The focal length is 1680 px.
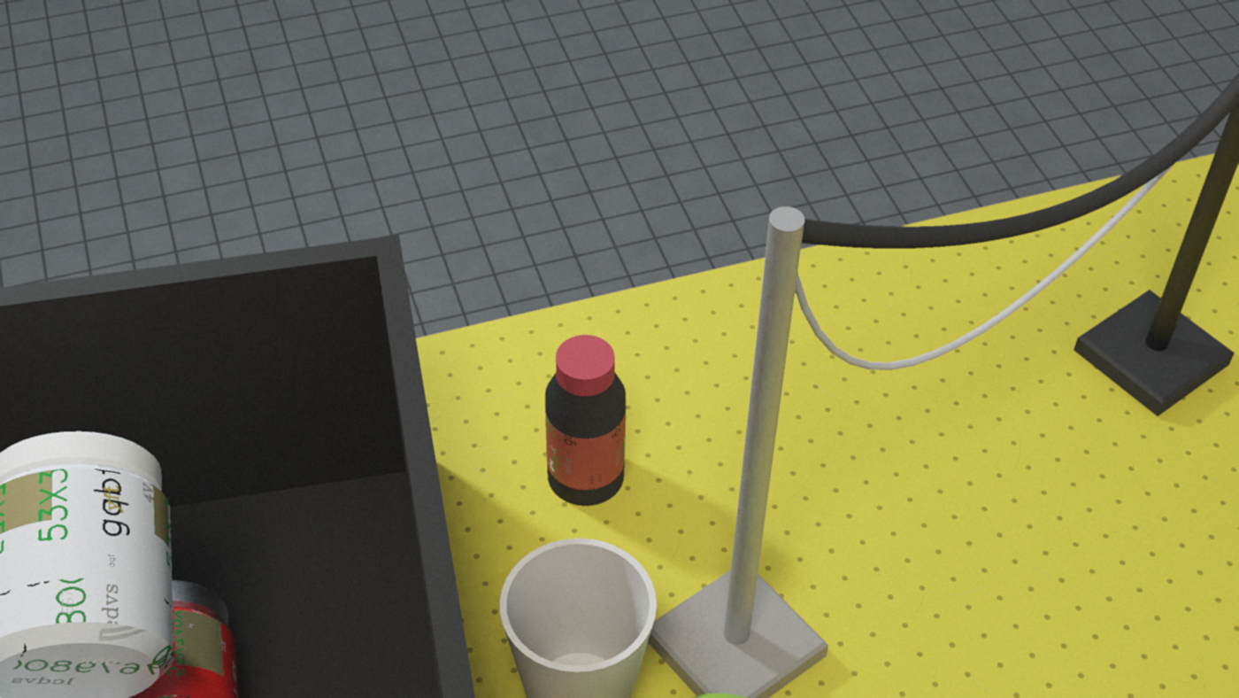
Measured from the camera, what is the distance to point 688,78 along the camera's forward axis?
2399mm

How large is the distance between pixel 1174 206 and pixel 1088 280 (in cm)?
9.4

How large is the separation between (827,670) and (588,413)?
0.575 ft

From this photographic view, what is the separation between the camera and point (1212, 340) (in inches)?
38.18

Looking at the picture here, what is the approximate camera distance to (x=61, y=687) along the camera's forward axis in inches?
26.90

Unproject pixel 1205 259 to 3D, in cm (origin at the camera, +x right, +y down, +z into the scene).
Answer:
(36.1, -5.5, 103.4)

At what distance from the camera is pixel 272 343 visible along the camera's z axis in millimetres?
820

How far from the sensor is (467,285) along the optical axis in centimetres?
212.5

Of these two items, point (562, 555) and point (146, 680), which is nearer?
point (146, 680)

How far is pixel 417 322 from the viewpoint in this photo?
2082 mm

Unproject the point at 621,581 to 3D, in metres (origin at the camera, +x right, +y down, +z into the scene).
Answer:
(0.001, 0.110, 0.794)

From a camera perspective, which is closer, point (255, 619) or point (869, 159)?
point (255, 619)

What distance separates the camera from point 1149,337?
3.157 feet

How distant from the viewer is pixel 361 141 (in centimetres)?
230.2

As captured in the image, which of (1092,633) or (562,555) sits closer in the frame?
(562,555)

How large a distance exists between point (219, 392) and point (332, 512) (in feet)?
0.33

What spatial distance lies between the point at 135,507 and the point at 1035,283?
0.57m
